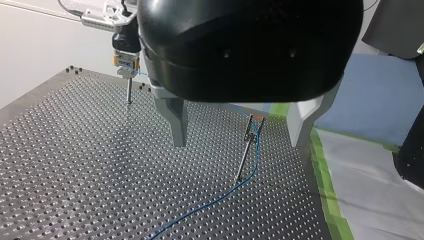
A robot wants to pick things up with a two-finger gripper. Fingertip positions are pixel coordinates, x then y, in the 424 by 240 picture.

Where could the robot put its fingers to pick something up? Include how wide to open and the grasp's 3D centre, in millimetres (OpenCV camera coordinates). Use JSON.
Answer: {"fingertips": [[242, 136], [256, 136]], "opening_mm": 36, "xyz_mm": [73, 15, 648]}

